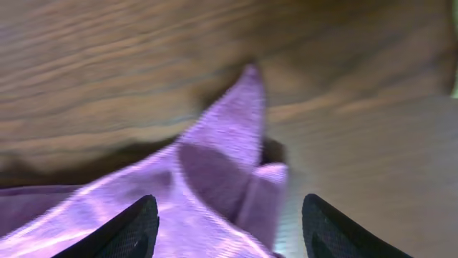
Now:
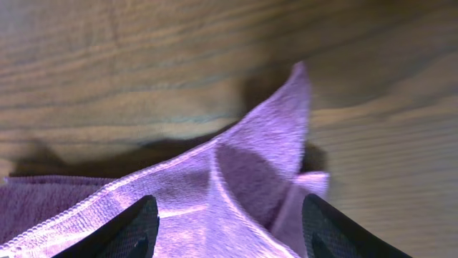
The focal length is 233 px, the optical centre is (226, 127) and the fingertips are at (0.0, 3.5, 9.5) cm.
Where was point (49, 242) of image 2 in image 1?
[25, 249]
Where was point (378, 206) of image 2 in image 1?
[334, 192]
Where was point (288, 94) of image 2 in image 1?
[241, 94]
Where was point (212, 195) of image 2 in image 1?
[177, 192]
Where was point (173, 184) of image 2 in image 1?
[141, 184]
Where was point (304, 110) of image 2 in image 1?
[257, 108]
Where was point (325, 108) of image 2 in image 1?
[278, 104]
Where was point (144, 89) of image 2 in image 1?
[113, 96]
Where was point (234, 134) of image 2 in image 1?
[194, 133]
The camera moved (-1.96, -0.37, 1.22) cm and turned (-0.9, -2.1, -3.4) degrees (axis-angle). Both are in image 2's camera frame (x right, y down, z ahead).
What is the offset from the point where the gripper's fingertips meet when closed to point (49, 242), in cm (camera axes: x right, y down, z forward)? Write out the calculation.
Same point in image 1: (25, 249)
Lens distortion: small
With the camera's turn undone = (25, 249) rotated by (0.9, 2.1, 3.4) degrees = (34, 229)
Shift in x = 34 - 49 = -15 px
Pixels from centre = 34 - 226 = -192 px
Depth = (focal length * move right - pixels from centre * move ahead) / shift = (233 * (-1.96) - (-192) * 1.22) / (-15) = (-456.68 - (-234.24)) / (-15) = -222.44 / (-15) = 14.8 cm
Right of the camera ~ -11.4 cm
Down from the camera ~ 7.4 cm
From the fingertips = (right, down, depth) - fingertips = (-11.4, 7.4, 14.8) - (0.0, 3.5, 9.5) = (-11.4, 3.9, 5.3) cm
Would the fingertips close on that exact spot? no
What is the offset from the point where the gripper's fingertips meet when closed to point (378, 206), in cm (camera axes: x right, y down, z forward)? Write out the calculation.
Same point in image 1: (334, 192)
Lens distortion: small
With the camera's turn undone = (334, 192) rotated by (0.9, 2.1, 3.4) degrees = (340, 196)
Shift in x = 340 - 378 = -38 px
Pixels from centre = 340 - 226 = 114 px
Depth = (focal length * move right - pixels from centre * move ahead) / shift = (233 * (-1.96) - 114 * 1.22) / (-38) = (-456.68 - 139.08) / (-38) = -595.76 / (-38) = 15.7 cm
Right of the camera = (x - centre x) * depth / focal length = (378 - 226) * 15.7 / 233 = 10.2 cm
Down from the camera = (y - centre y) * depth / focal length = (206 - 127) * 15.7 / 233 = 5.3 cm
From the fingertips = (right, down, depth) - fingertips = (10.2, 5.3, 15.7) - (0.0, 3.5, 9.5) = (10.2, 1.8, 6.2) cm
Would the fingertips close on that exact spot? no
